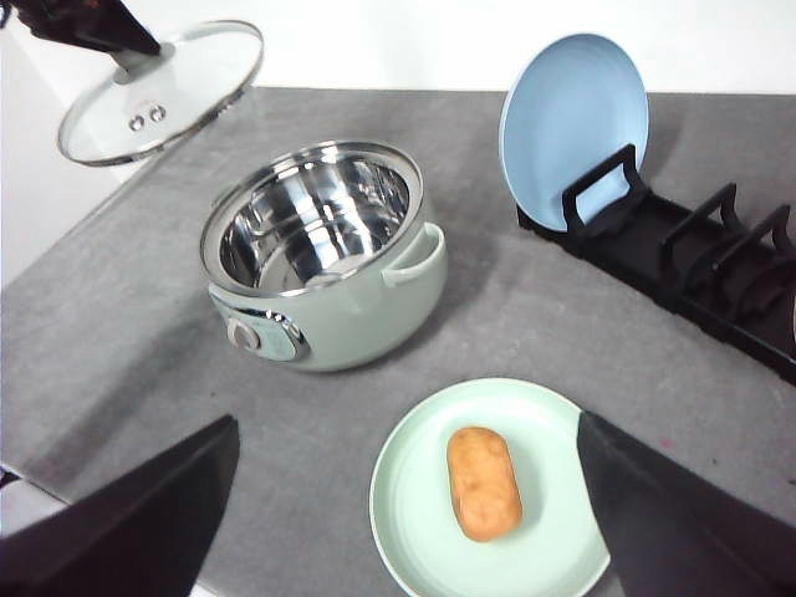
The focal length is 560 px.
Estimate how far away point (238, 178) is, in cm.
92.1
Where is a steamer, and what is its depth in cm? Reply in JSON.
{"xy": [322, 248], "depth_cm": 66.3}
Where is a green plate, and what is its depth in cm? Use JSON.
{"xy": [418, 498], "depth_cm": 47.8}
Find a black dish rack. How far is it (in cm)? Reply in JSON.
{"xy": [697, 268], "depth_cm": 54.5}
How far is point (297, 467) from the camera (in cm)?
53.4
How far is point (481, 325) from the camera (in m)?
0.595
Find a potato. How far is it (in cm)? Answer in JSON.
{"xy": [483, 483], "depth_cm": 42.3}
